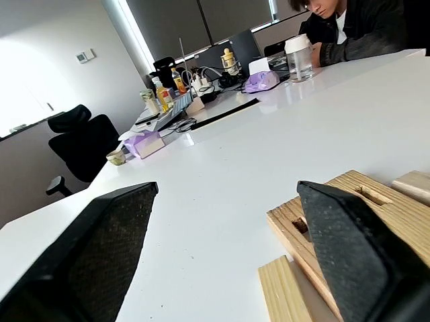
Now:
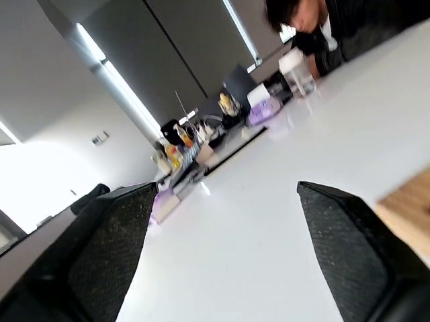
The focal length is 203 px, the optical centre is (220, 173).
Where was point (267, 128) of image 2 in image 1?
[258, 101]
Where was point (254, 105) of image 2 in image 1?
[253, 74]
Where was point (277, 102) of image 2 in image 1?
[274, 78]
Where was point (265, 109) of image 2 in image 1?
[262, 81]
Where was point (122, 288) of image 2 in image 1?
on the gripper
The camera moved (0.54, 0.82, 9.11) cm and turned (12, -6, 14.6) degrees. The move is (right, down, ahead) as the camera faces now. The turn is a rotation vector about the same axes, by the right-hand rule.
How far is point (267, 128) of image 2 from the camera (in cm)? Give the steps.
In image 1: (258, 101)
Lens distortion: small
Corrected for the turn = (258, 101) rotated by (-12, 6, -14.6) degrees = (264, 135)
Parallax in y = 135 − 128 = 7 px, too small to triangulate
Depth by eye ≈ 75.4 cm
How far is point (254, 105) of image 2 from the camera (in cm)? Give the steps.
In image 1: (253, 74)
Lens distortion: small
Corrected for the turn = (253, 74) rotated by (-12, 6, -14.6) degrees = (252, 114)
Parallax in y = 114 − 105 = 9 px, too small to triangulate
Depth by eye ≈ 82.2 cm
